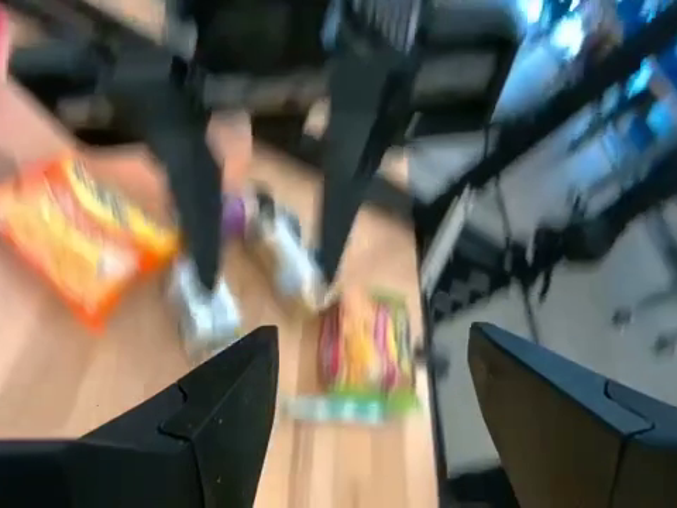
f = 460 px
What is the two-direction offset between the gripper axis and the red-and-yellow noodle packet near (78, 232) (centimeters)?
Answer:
It's 20.9cm left and 4.8cm down in the gripper's frame.
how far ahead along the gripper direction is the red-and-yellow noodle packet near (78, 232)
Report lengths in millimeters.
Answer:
About 249mm.
